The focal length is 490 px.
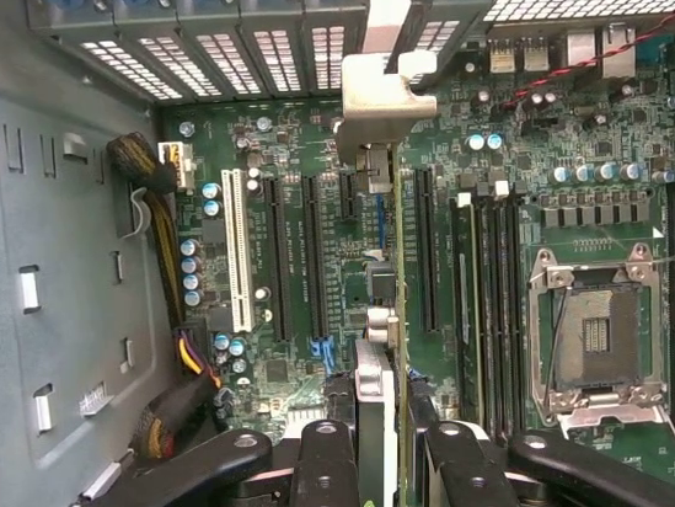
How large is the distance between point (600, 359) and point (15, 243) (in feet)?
0.929

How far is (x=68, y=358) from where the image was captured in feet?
0.553

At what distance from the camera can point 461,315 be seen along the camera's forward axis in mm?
260

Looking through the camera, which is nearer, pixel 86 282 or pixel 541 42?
pixel 86 282

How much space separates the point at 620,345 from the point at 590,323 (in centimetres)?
2.2

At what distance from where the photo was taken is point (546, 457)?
0.095 m

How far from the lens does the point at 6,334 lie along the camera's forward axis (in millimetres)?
138

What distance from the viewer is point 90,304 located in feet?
0.611

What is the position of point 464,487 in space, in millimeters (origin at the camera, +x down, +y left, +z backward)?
(41, -22, -84)

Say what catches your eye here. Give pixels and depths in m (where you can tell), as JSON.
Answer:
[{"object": "empty processor socket", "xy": [595, 335], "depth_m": 0.270}, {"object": "motherboard", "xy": [327, 352], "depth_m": 0.259}, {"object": "gpu", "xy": [375, 314]}]

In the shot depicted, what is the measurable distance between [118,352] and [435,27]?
182 millimetres

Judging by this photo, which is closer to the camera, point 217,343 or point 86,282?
point 86,282

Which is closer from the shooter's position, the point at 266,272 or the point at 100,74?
the point at 100,74

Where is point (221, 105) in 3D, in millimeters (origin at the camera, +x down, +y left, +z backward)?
(-80, 62, -262)

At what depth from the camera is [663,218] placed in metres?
0.267

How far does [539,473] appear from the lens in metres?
0.095

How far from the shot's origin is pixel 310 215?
0.846 ft

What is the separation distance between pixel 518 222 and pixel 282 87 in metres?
0.143
